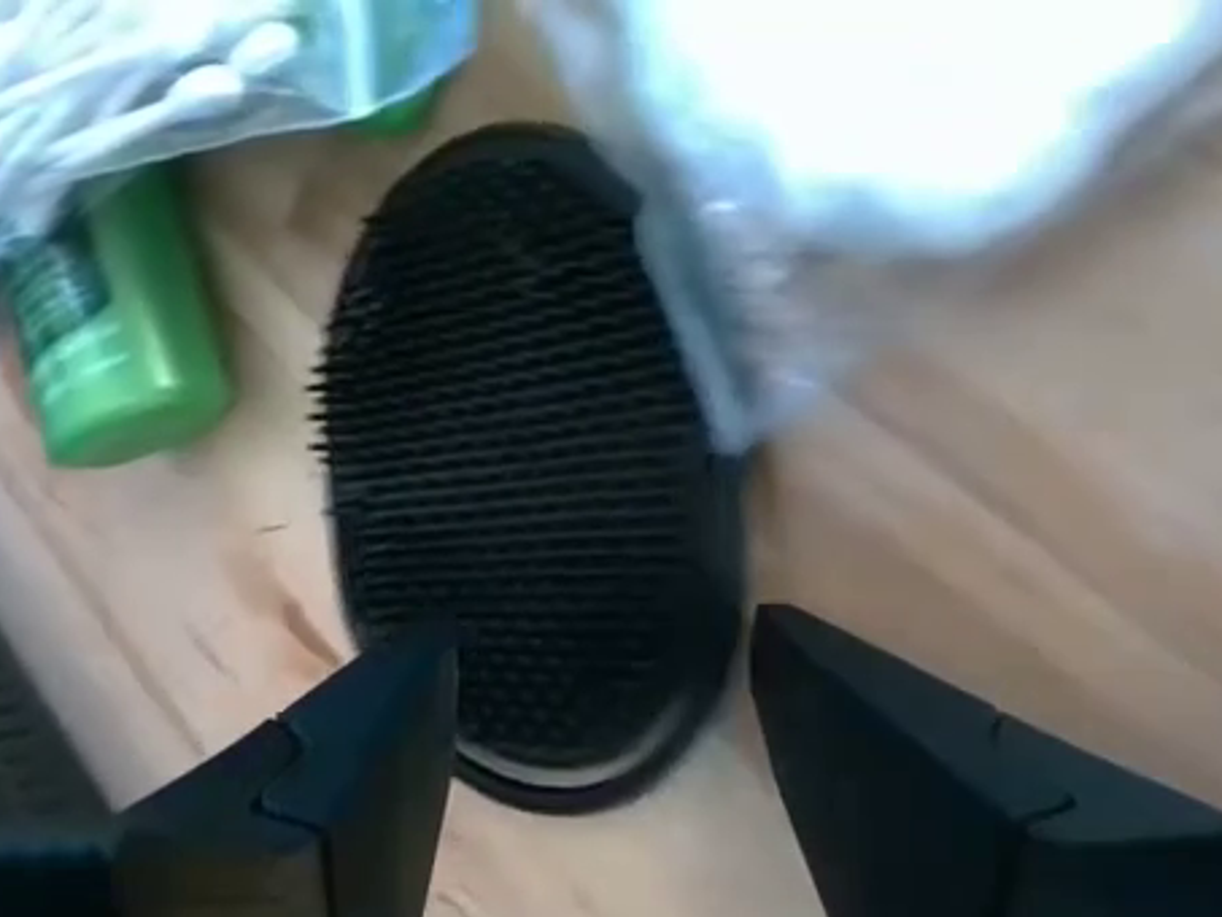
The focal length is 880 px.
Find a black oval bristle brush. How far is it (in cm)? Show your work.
Location: (521, 459)
Opposite edges: (469, 132), (594, 811)
Apparent span = sqrt((594 - 469)**2 + (811 - 132)**2) = 690 px
Actual span ~ 9.7 cm
Distance from the camera = focal length * actual span / apparent span = 880 * 9.7 / 690 = 12.4 cm
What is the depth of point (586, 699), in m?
0.119
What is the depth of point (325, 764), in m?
0.066
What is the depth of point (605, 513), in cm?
11.4
